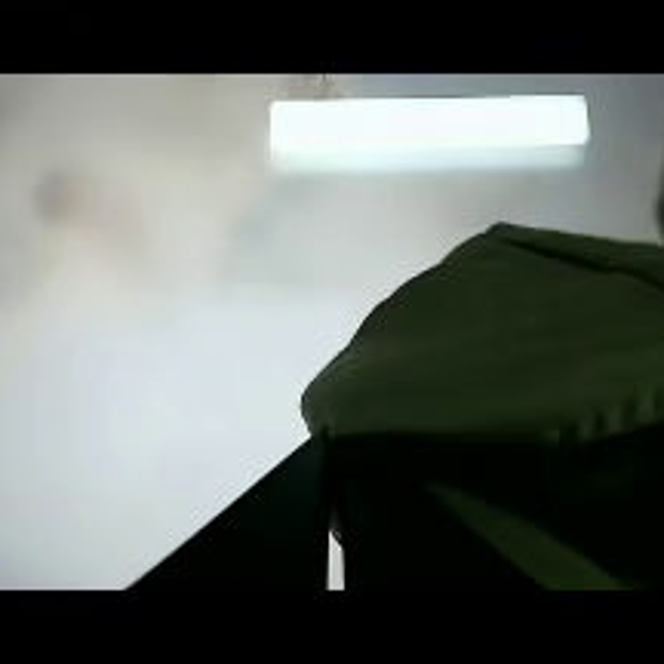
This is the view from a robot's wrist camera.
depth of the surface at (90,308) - 33.6 cm
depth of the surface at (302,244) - 35.2 cm
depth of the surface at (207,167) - 35.1 cm
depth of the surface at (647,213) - 37.5 cm
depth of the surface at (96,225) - 34.0 cm
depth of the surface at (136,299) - 33.9 cm
